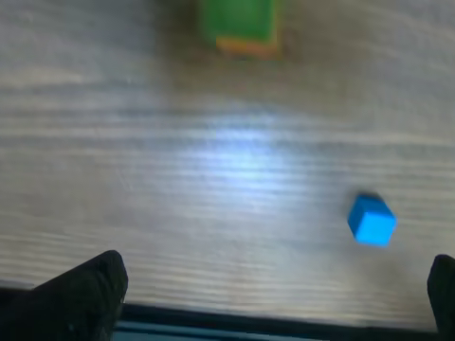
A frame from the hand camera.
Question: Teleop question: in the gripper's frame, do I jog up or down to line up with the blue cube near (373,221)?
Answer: down

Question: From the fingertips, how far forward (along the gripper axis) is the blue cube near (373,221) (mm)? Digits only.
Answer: 116

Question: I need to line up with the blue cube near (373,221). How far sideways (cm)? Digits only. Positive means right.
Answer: 7.1

